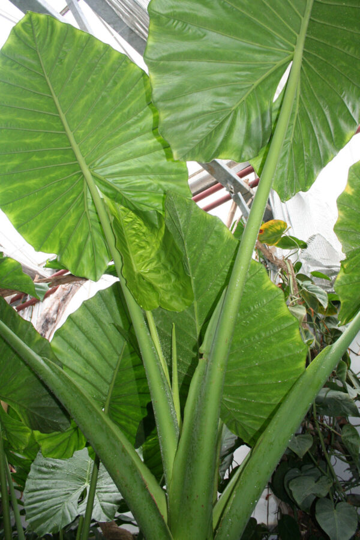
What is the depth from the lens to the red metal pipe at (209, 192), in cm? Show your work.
Edge pixels: (193, 200), (221, 184)
Actual size across the line of sight ≈ 32.6 cm
Apparent size = √((221 - 193)² + (200 - 184)²) = 32 px
Focal length ≈ 350 px
Distance from the camera = focal length × actual size / apparent size = 350 × 32.6 / 32 = 356.6 cm
